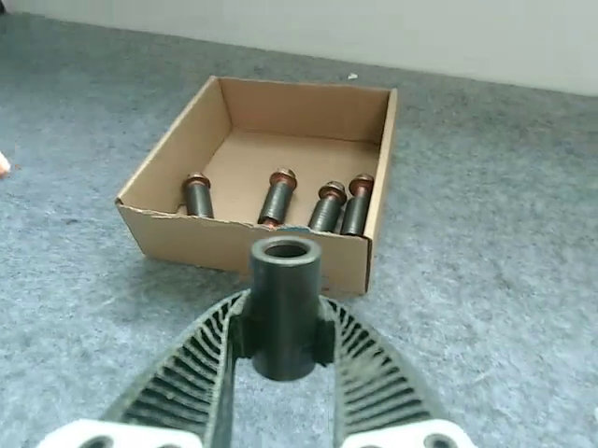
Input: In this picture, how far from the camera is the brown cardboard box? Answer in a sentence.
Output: The brown cardboard box sits about 24.6 centimetres away.
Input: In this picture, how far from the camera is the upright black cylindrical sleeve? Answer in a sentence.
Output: The upright black cylindrical sleeve sits about 10.2 centimetres away.
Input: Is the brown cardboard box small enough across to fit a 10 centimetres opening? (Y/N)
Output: N
